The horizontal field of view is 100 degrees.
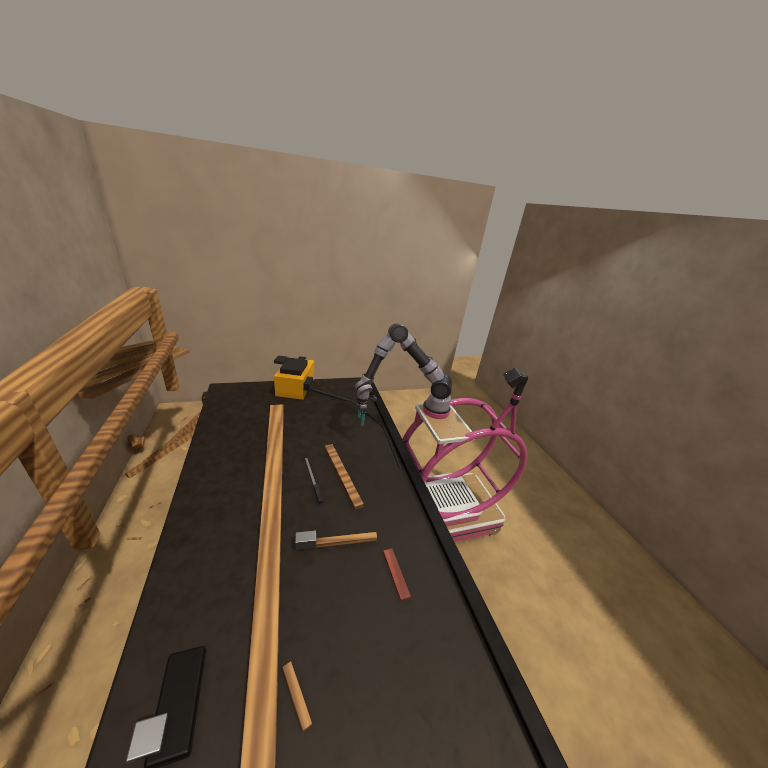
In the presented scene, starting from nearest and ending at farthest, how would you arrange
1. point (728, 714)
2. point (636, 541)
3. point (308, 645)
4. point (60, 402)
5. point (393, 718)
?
1. point (393, 718)
2. point (308, 645)
3. point (60, 402)
4. point (728, 714)
5. point (636, 541)

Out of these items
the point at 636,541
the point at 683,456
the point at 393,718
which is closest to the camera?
the point at 393,718

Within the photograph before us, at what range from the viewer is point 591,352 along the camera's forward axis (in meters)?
2.902

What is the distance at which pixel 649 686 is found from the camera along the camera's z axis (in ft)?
5.831

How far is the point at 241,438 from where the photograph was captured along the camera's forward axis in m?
2.052

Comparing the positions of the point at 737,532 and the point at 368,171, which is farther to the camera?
the point at 368,171

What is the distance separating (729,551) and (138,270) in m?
4.870

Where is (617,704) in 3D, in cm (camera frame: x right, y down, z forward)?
(123.1, 169.0, 169.4)

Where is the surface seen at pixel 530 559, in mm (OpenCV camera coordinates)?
(1075, 1288, 2359)

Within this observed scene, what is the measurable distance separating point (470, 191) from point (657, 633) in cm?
381.4

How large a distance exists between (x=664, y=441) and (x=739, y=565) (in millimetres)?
812

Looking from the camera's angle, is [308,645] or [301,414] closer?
[308,645]

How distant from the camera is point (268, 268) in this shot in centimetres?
308.5

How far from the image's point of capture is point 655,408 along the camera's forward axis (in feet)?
7.945

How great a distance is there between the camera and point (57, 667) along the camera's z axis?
157.6 cm

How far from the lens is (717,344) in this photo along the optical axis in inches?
81.08

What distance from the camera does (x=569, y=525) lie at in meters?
2.664

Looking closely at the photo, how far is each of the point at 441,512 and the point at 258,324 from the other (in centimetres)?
251.9

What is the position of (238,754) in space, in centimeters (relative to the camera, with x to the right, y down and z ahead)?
(-41.7, 106.2, 92.1)

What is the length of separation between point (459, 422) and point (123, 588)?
2241 millimetres

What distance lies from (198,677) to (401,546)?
33.86 inches

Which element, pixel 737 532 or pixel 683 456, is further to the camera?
pixel 683 456

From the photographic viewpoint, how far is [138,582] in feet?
6.361
